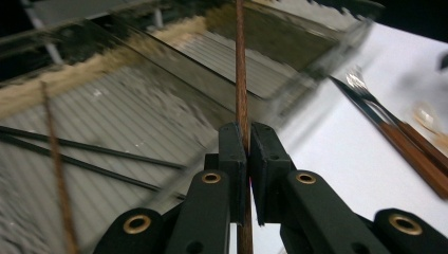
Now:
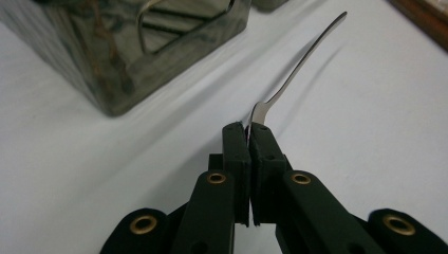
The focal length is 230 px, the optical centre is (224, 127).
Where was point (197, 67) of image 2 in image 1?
hidden
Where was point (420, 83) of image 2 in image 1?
hidden
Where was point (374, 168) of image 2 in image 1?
out of view
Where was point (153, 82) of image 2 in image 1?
out of view
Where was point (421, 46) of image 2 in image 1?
[410, 188]
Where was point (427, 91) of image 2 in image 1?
out of view
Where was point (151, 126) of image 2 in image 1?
out of view
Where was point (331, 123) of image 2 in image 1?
out of view
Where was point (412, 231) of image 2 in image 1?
on the gripper
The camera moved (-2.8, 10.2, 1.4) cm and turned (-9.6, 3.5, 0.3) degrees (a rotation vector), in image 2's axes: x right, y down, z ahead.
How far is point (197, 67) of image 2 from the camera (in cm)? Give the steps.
Match in image 1: hidden, so can't triangulate
Depth by eye ≈ 18.5 cm
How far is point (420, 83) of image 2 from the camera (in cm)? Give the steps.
Match in image 1: hidden, so can't triangulate
Depth by eye ≈ 20.0 cm
